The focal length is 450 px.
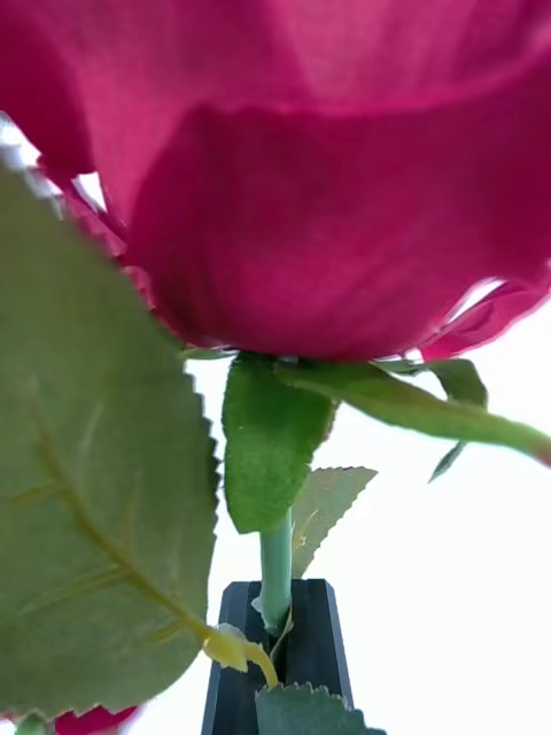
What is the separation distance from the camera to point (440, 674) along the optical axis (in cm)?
22.9

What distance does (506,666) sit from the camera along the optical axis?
22.0 centimetres
